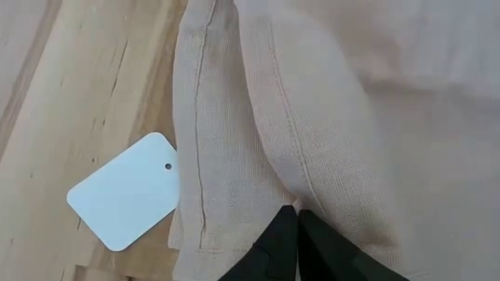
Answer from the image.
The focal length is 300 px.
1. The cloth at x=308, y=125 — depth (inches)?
about 4.3 in
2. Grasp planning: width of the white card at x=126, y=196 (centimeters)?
about 4.9 cm
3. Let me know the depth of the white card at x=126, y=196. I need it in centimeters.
about 13.8 cm
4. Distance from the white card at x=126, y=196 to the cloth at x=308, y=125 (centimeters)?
about 9.0 cm
